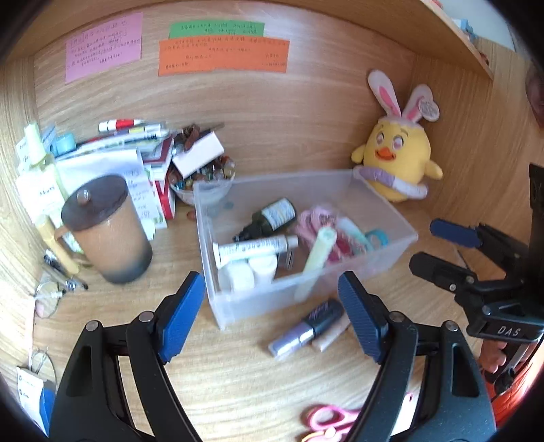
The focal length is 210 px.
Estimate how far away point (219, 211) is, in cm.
30.0
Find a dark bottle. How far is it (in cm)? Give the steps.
Location: (278, 214)
Edge pixels: (233, 240), (293, 207)
Span in pixels = √((293 - 233)² + (240 - 207)²) = 68 px
Physical span ≈ 9.2 cm
Depth = focal length × physical span / span in pixels = 210 × 9.2 / 68 = 28.4 cm
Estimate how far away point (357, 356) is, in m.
0.18
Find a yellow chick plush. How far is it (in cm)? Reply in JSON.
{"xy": [395, 155], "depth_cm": 33.1}
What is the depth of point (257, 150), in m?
0.38
